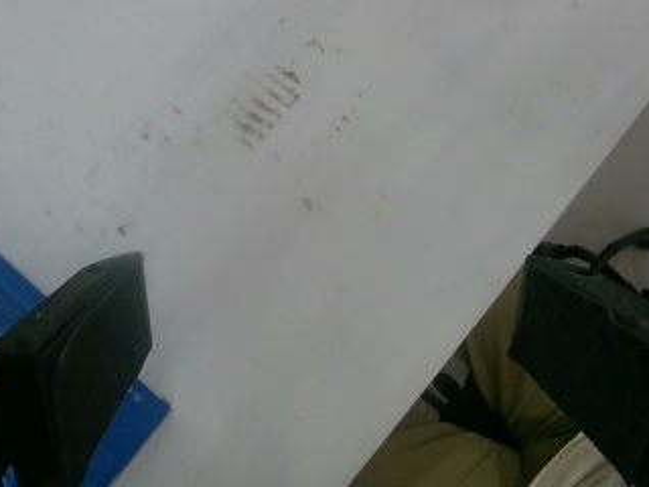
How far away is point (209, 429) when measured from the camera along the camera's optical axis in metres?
0.322

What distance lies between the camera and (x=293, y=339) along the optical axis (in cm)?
33.6

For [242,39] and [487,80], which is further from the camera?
[487,80]

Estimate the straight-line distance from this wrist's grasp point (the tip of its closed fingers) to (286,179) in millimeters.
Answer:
241

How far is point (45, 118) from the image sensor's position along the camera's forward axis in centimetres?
32.4

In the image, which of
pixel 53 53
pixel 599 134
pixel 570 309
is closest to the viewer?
pixel 570 309

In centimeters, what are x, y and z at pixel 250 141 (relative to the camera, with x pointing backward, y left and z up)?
(-34.4, 5.9, 8.1)

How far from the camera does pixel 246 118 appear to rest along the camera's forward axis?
345 millimetres

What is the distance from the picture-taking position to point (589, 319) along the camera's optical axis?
7.9 centimetres

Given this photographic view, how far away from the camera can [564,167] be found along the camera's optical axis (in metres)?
0.378

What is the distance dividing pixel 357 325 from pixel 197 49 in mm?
253

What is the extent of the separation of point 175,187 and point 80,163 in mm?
76

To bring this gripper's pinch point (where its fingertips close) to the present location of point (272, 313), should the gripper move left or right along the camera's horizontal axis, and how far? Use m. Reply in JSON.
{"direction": "left", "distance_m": 0.040}

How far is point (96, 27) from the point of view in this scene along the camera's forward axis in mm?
336

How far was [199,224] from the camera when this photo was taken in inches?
13.14

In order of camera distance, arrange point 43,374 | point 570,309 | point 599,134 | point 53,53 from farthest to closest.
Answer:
point 599,134 > point 53,53 > point 570,309 > point 43,374

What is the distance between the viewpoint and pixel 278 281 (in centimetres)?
33.9

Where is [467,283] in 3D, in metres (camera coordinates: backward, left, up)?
(-0.359, -0.112, -0.031)

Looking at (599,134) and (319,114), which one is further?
(599,134)

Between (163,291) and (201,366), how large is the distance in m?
0.064

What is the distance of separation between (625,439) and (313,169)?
297 millimetres

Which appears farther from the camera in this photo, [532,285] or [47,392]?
[532,285]

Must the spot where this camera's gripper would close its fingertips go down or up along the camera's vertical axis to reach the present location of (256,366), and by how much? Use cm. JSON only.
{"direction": "down", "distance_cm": 8.6}

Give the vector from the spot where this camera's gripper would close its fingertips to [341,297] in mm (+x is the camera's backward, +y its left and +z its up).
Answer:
(-230, -13, -34)

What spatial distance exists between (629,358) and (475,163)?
0.318 metres

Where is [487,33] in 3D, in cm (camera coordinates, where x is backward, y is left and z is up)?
(-37.9, -13.5, 17.5)
